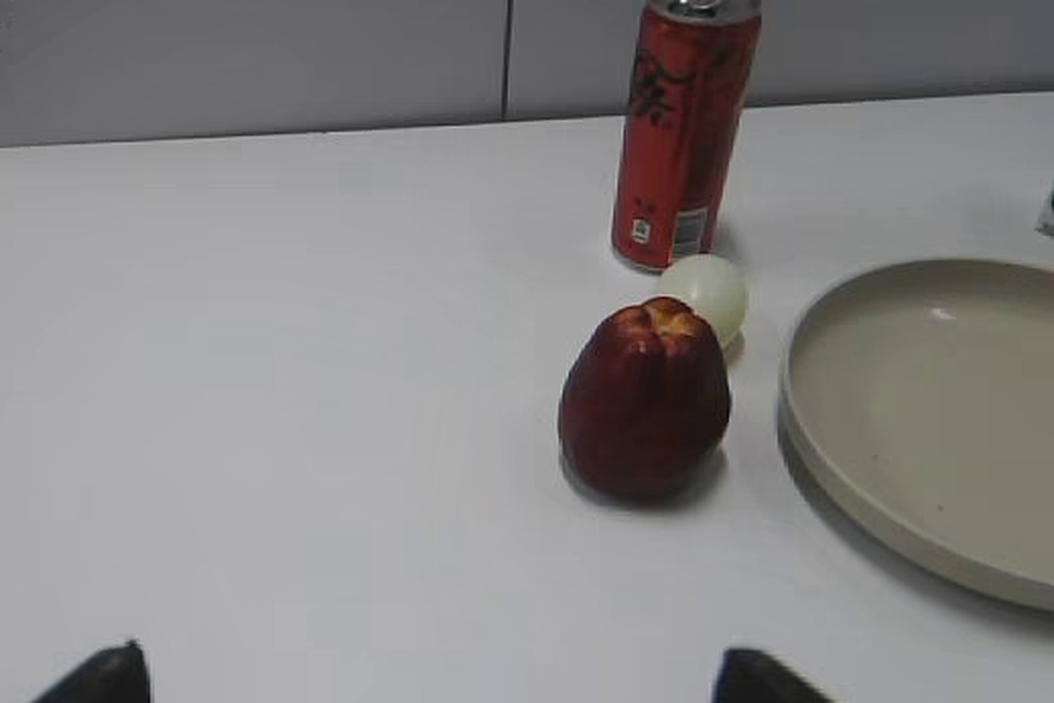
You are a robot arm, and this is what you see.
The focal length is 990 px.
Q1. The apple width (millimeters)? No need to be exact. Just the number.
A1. 71

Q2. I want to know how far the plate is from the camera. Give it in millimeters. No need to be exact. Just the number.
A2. 458

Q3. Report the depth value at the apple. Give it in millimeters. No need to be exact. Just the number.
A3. 418

